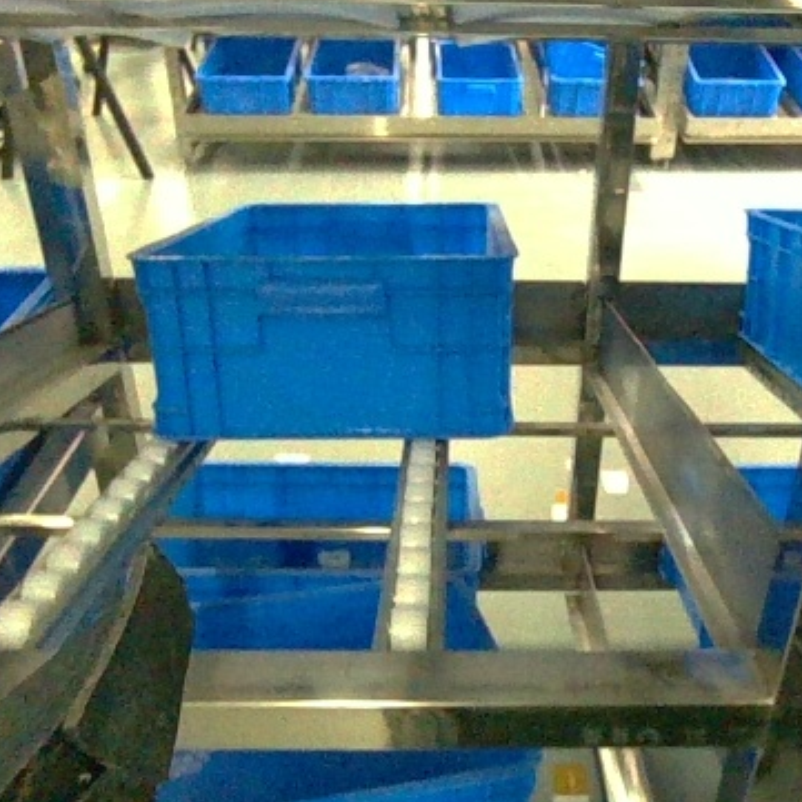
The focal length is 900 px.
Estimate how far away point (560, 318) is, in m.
1.172
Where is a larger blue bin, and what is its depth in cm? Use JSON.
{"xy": [261, 498], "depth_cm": 132.2}
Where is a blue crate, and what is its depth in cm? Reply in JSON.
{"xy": [305, 321], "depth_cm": 74.3}
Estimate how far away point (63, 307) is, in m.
1.070
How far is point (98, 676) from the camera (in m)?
0.081
